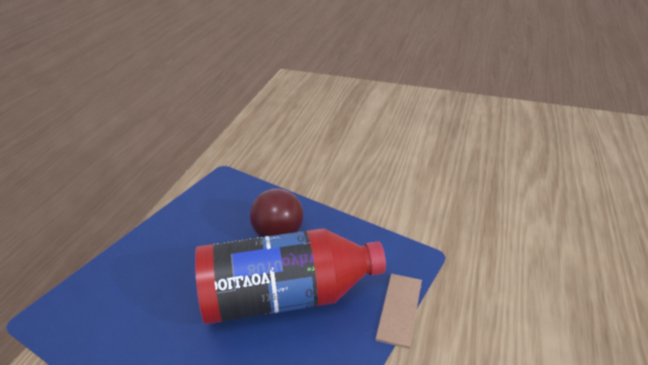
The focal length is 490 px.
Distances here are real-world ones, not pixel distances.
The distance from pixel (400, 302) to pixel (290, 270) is 4.6 in.
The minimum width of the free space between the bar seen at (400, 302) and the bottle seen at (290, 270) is 0.8 in.
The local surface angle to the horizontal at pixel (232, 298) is 69 degrees.
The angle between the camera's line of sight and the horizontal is 37 degrees.
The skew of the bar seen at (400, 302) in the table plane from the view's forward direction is 17 degrees.
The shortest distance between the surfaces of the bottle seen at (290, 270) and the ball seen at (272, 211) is 1.0 in.
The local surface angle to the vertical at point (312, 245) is 81 degrees.
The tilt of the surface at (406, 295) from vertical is 90 degrees.
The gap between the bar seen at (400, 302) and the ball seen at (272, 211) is 4.2 in.
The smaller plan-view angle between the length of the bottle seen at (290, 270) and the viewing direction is 79 degrees.
